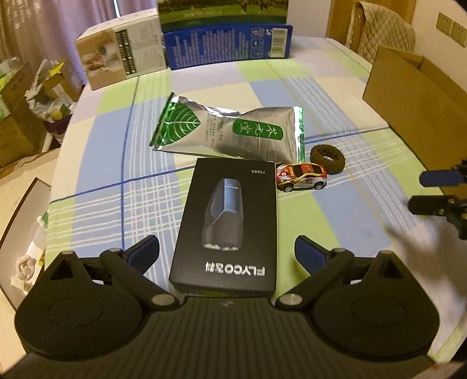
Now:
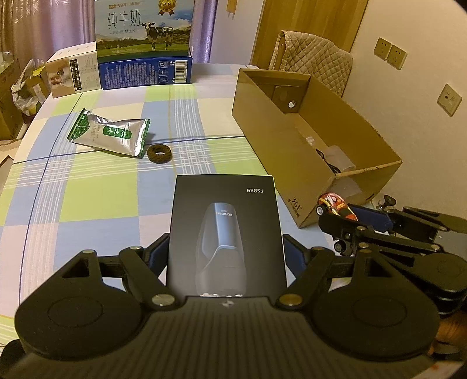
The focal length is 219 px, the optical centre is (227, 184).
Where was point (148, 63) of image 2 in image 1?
[237, 30]
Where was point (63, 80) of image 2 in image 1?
[107, 61]
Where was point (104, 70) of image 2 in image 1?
[172, 42]
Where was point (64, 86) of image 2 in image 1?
[109, 71]
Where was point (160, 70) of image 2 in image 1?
[252, 41]
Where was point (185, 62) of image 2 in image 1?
[285, 31]
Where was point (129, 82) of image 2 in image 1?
[210, 58]
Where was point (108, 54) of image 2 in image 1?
[178, 19]
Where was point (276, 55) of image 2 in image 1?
[352, 28]
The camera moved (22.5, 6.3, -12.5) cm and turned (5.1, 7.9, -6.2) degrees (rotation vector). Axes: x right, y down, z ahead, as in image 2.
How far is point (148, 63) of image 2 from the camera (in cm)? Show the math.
Same point in image 1: (237, 30)
Lens distortion: too large to triangulate
Depth ≈ 52.0 cm
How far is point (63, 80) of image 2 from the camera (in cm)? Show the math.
Same point in image 1: (107, 61)
Lens distortion: too large to triangulate
Depth ≈ 46.0 cm
